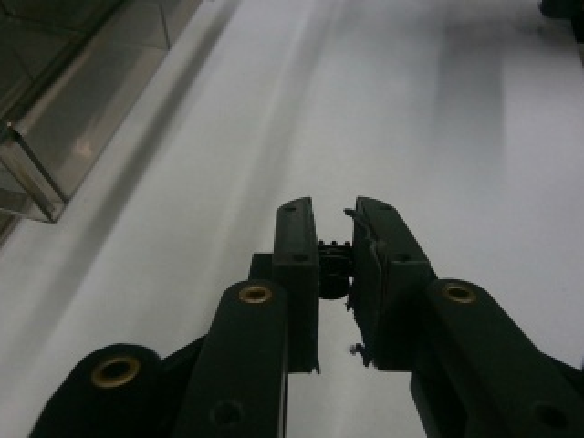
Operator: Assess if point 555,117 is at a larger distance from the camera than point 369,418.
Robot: yep
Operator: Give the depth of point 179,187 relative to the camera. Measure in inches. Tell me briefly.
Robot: It's about 7.9 inches away.
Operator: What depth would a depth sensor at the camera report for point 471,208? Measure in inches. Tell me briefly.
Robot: It's about 7.7 inches away.
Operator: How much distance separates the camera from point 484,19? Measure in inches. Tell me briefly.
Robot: Roughly 11.3 inches.
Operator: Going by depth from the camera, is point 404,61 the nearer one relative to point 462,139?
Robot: nope
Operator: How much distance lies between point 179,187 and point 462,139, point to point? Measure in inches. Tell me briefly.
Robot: 6.2 inches or so.
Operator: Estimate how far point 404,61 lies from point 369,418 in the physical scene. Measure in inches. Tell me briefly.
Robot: ~8.5 inches
